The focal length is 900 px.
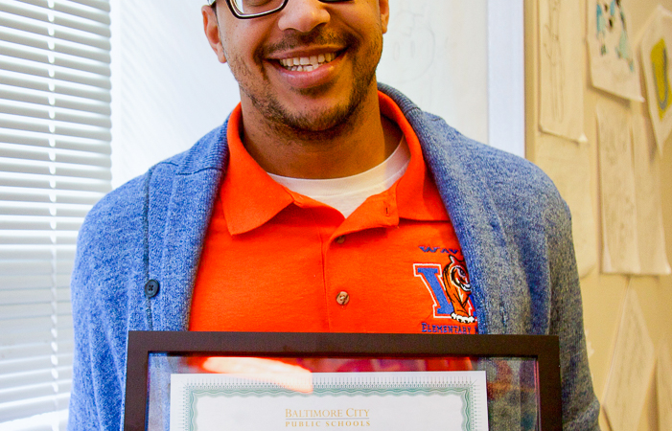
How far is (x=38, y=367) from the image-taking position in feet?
5.76

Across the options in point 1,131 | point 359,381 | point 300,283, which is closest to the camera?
point 359,381

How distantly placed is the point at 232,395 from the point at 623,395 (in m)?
1.44

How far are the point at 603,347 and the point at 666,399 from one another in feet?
2.11

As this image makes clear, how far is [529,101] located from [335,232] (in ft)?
2.24

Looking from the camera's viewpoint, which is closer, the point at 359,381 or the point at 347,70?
the point at 359,381

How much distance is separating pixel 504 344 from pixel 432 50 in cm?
96

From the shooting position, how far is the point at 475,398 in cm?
88

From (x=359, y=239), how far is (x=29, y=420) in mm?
981

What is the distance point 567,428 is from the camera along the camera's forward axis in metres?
1.14

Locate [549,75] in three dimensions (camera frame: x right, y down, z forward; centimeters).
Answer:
(38, -25, 174)

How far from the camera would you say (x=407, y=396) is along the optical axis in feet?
2.85

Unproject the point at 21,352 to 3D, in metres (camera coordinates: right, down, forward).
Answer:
(-0.62, 0.27, 1.71)

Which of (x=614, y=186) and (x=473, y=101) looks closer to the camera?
(x=473, y=101)

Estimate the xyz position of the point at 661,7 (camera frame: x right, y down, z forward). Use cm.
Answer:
(83, -53, 257)

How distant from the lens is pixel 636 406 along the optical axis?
2.19m

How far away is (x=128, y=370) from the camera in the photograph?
0.86 metres

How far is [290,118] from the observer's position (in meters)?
1.12

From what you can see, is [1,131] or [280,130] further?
[1,131]

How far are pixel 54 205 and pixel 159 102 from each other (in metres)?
0.35

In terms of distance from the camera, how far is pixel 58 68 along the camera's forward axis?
6.16 feet

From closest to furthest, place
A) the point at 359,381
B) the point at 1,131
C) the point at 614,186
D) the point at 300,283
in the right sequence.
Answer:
the point at 359,381
the point at 300,283
the point at 1,131
the point at 614,186

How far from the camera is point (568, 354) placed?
45.7 inches
